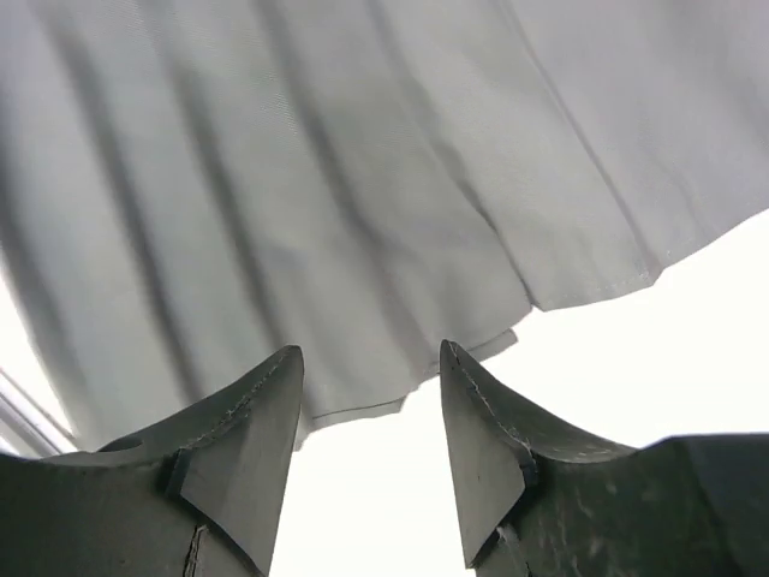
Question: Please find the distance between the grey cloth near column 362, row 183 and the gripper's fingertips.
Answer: 12.1 centimetres.

